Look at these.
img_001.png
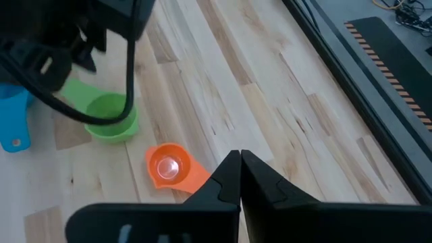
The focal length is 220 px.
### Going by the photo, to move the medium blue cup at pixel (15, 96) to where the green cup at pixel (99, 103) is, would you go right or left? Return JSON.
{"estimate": "right"}

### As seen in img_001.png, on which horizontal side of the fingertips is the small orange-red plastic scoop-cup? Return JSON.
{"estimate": "left"}

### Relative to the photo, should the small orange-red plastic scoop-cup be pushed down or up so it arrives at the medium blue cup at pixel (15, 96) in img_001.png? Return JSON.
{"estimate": "up"}

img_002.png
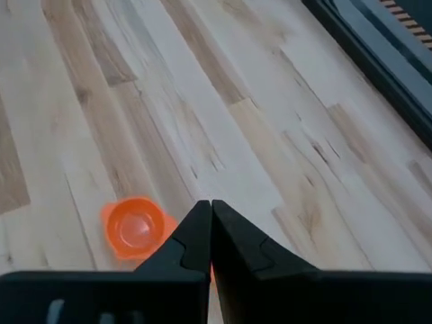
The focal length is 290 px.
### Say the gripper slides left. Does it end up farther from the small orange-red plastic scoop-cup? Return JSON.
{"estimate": false}

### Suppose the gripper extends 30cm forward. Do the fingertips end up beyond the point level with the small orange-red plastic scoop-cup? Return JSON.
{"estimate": true}

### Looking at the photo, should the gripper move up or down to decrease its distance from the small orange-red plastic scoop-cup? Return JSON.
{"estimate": "down"}

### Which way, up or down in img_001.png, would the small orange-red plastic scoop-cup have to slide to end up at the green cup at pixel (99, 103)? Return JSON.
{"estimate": "up"}

